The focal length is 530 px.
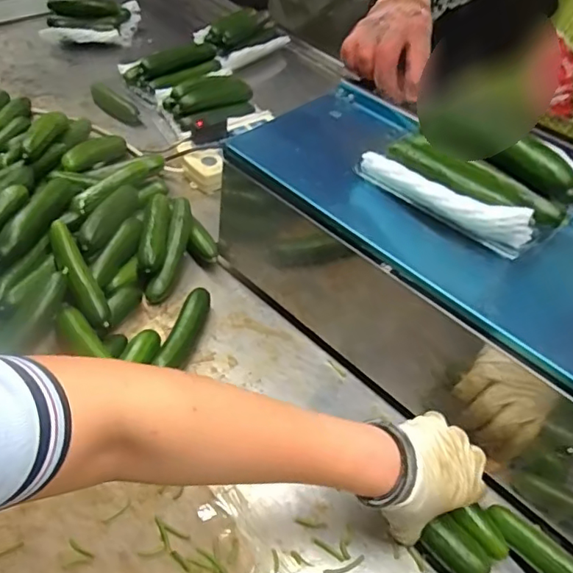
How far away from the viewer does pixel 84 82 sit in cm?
93.8

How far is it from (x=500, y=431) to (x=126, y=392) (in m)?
0.359

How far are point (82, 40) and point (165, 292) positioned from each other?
66.5 cm

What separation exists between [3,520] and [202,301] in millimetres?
303

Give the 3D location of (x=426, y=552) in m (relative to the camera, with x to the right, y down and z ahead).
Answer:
(0.118, 0.235, 0.464)

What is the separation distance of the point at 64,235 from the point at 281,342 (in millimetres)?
271

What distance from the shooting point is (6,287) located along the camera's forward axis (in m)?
0.528

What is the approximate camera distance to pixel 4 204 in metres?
0.537

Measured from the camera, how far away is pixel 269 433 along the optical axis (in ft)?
1.131

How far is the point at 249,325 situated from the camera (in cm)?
61.7

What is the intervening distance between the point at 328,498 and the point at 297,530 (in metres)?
0.044

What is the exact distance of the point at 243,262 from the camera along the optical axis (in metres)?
0.655

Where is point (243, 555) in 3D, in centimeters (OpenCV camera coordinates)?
(-3.9, 23.5, 43.5)

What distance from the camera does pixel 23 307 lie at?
19.91 inches

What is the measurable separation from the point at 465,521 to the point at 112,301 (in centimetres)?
40.6

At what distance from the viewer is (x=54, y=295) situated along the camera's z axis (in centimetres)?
51.4

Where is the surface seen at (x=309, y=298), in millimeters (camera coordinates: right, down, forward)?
(20, 19, 633)

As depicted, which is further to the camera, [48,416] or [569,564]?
[569,564]

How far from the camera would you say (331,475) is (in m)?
0.365
